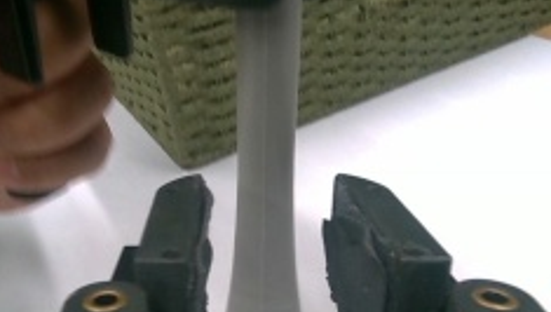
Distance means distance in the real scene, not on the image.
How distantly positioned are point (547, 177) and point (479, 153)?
3.9 cm

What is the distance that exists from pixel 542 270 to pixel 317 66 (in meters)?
0.182

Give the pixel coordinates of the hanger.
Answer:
(266, 245)

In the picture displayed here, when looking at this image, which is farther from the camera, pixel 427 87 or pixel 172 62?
pixel 427 87

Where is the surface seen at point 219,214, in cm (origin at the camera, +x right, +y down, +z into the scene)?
(-3.3, 3.4, 29.1)

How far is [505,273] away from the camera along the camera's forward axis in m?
0.242

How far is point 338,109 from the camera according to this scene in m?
0.376

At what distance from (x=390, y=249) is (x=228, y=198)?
0.230 metres

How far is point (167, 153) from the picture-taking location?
13.58 inches

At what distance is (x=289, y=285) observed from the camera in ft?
0.405

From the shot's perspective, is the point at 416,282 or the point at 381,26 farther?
the point at 381,26

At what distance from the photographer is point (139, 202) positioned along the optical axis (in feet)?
0.994

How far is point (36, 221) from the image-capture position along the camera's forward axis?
0.963 feet

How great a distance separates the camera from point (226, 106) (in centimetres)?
32.7

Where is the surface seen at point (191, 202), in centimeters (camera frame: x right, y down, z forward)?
(-1.6, 0.9, 9.4)

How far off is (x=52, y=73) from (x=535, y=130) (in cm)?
29.9

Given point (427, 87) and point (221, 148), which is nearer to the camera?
point (221, 148)

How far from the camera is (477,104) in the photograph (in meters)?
0.374
